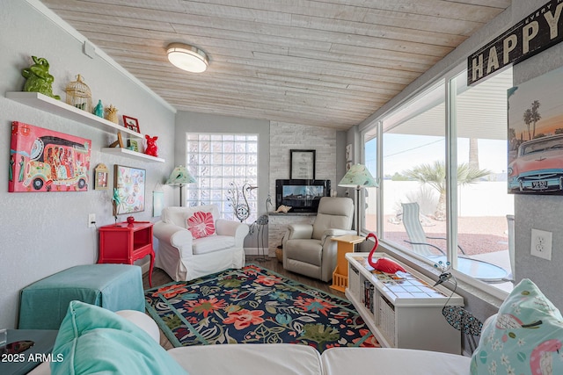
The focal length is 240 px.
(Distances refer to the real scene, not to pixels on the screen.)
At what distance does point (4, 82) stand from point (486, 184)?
332cm

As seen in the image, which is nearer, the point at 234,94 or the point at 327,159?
the point at 234,94

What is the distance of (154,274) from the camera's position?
324 cm

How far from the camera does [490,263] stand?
1.65 m

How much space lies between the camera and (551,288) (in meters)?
1.10

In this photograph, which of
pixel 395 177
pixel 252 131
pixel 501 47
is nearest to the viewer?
pixel 501 47

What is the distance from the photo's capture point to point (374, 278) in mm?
1908

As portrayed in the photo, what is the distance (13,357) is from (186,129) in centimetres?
366

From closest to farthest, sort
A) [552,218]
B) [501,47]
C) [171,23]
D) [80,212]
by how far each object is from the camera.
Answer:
1. [552,218]
2. [501,47]
3. [171,23]
4. [80,212]

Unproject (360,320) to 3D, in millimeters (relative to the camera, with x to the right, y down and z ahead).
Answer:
(699, 1188, 2125)

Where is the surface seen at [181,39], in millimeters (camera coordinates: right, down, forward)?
(-876, -1297, 2100)

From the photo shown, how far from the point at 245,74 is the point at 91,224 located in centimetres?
218

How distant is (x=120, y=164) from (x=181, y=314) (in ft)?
6.02

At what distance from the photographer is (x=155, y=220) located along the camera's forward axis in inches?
139

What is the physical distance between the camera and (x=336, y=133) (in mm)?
4262

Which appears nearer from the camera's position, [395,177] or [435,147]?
[435,147]

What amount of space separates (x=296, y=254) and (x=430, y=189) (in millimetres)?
1776

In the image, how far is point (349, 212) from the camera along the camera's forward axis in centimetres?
351

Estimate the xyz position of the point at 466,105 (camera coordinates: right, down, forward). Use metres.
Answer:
(1.42, -0.63, 1.83)

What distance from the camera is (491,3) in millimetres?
1350

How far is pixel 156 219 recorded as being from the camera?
11.7ft

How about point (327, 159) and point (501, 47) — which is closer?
point (501, 47)

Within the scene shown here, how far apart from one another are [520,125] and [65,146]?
315 centimetres
